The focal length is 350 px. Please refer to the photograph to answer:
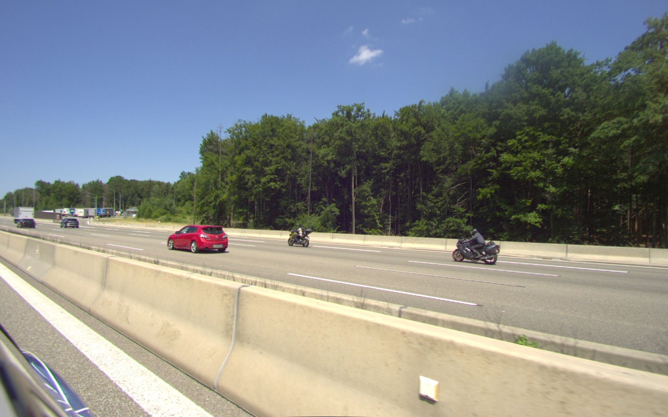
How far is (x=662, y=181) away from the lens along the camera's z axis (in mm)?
44586

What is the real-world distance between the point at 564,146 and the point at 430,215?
22918 mm

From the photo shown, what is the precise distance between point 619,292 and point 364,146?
194 feet

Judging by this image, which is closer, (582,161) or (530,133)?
(530,133)

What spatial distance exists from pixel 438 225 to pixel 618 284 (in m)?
38.5

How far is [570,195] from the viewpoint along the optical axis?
41499mm

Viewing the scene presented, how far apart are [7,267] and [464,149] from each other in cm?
5424

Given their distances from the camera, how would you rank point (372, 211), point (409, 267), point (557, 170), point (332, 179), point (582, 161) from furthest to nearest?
point (332, 179)
point (372, 211)
point (582, 161)
point (557, 170)
point (409, 267)

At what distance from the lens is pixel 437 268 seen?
549 inches

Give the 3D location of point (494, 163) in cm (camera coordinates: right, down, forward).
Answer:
(2106, -549, 4419)

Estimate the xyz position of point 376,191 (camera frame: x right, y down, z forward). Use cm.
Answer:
(918, -287, 6619)

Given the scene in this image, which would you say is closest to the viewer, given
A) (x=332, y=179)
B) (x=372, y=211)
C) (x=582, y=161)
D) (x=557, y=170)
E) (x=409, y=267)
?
(x=409, y=267)

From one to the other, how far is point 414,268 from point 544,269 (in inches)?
220

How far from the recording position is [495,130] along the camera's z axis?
43.3 meters

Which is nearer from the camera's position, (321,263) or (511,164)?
(321,263)

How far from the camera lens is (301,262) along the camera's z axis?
15.5 meters

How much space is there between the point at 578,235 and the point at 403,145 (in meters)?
27.6

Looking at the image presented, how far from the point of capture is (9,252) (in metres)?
11.4

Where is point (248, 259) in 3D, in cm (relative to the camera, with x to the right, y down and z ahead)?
(-374, 237, 1614)

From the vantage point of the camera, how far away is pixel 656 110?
25.9 meters

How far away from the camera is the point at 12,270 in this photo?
938cm

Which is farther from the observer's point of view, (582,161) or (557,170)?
(582,161)

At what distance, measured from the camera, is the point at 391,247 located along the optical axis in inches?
1059
